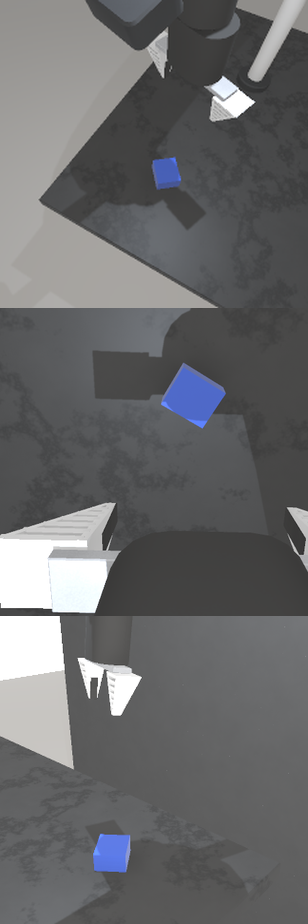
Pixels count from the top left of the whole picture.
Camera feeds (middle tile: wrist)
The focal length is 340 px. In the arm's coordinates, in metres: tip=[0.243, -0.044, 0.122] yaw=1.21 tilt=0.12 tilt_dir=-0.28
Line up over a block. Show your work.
Block: at (193, 396)
Spot straight below the gripper: (192, 400)
Error right in the image ≈ 0.000 m
Error up in the image ≈ 0.004 m
Image right, in the arm's axes = (cos(yaw), sin(yaw)) = (cos(1.21), sin(1.21)) = (0.353, 0.936)
Image up, in the arm's axes = (-sin(yaw), cos(yaw)) = (-0.936, 0.353)
Move = error right × image right + error up × image up = 0.000 × (0.353, 0.936) + 0.004 × (-0.936, 0.353) = (-0.004, 0.001) m
Goal = tip + move = (0.243, -0.044) + (-0.004, 0.001) = (0.239, -0.043) m
Length of the move = √((-0.004)² + 0.001²) = 0.004 m
Lined up before the move (within 0.02 m)? 0.004 < 0.02, so yes
